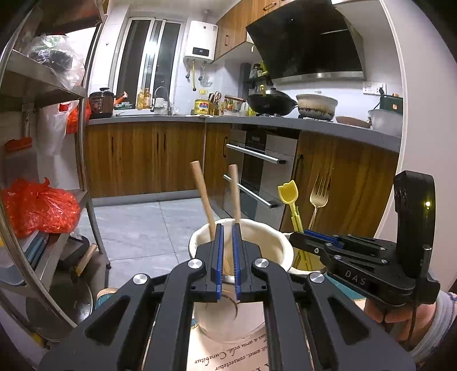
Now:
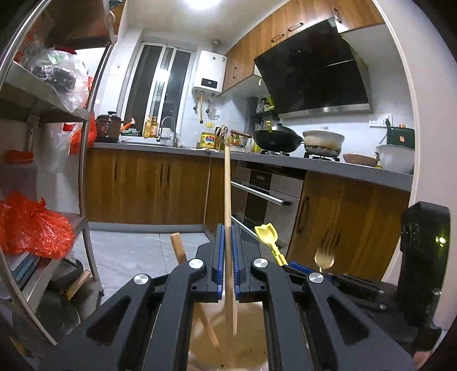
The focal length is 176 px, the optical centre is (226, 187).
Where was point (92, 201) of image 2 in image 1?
[91, 177]
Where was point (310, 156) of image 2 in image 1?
[304, 118]
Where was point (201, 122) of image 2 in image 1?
[194, 89]
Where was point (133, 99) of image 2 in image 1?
[124, 74]
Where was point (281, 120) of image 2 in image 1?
[275, 85]
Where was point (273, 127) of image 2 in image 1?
[267, 91]
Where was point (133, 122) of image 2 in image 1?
[125, 95]
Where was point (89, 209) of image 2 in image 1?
[90, 184]
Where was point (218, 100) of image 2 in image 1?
[211, 68]
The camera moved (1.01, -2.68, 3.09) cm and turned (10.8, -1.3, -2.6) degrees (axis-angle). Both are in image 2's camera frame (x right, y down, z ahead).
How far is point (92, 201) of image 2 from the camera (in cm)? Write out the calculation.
In image 1: (91, 177)
Lens distortion: too large to triangulate
Depth by eye ≈ 118.4 cm
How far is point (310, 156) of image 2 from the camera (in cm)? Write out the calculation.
In image 1: (304, 118)
Lens distortion: too large to triangulate
Depth by eye ≈ 91.4 cm
